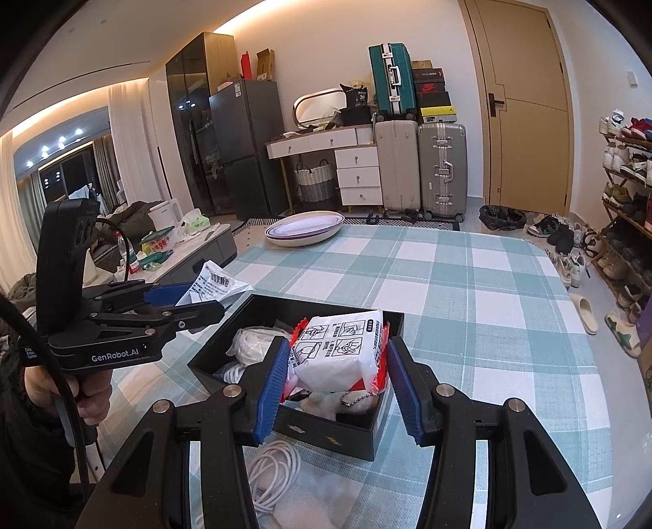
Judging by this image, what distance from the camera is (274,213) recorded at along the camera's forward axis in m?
2.305

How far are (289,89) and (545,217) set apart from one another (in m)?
2.557

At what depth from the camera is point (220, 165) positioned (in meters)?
2.265

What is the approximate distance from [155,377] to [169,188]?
3468 millimetres

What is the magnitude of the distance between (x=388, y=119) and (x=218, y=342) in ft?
6.067

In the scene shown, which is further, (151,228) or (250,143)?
(250,143)

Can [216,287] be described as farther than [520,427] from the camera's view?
Yes

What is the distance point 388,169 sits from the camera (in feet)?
5.534

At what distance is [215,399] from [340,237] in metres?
0.528

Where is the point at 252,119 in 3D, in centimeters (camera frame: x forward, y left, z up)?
(180.4, 77.2, 146.5)

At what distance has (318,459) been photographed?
181 mm

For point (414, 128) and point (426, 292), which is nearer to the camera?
point (426, 292)

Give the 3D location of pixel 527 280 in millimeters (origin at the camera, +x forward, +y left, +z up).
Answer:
(341, -326, 2)

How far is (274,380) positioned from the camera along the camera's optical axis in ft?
0.295

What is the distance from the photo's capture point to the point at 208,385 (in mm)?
202

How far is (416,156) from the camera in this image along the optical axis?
154.5 cm

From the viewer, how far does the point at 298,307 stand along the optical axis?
0.871 feet

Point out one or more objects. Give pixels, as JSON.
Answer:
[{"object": "little ball chain", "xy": [352, 397]}, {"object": "loose white cable", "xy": [273, 472]}]
